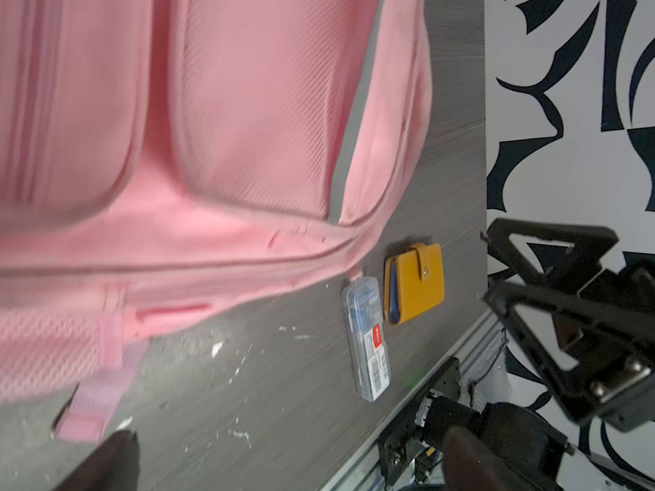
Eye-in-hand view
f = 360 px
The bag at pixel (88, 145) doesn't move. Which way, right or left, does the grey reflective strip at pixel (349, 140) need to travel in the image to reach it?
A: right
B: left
B
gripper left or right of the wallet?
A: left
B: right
A
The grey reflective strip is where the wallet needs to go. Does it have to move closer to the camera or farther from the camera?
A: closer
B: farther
A
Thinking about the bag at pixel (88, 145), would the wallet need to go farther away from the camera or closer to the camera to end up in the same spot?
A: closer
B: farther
A
